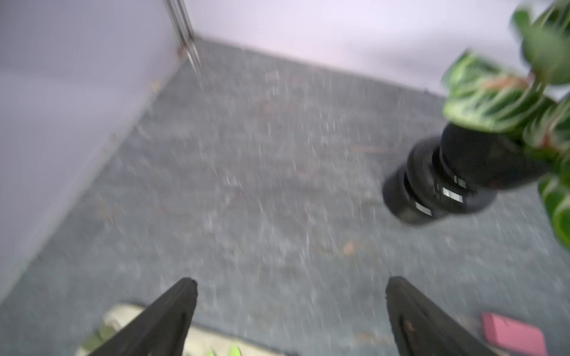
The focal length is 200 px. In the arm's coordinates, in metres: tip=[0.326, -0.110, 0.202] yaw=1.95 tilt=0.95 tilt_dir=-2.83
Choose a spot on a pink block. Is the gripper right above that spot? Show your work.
Pink block: at (509, 334)
Spot straight below the gripper: (274, 286)
Gap right in the image ≈ 0.286 m
Gap up in the image ≈ -0.050 m
Image right, in the arm's axes = (cos(yaw), sin(yaw)) = (cos(1.95), sin(1.95)) = (-0.370, 0.929)
Image up, in the arm's axes = (-sin(yaw), cos(yaw)) = (-0.929, -0.370)
Move = gap right × image right + gap up × image up = 0.286 × (-0.370, 0.929) + (-0.050) × (-0.929, -0.370) = (-0.059, 0.284) m
Goal = tip + move = (0.326, -0.110) + (-0.059, 0.284) = (0.267, 0.174) m
Length of the move = √((-0.059)² + 0.284²) = 0.290 m
Lined up (within 0.02 m)? 0.290 ≥ 0.02, so no
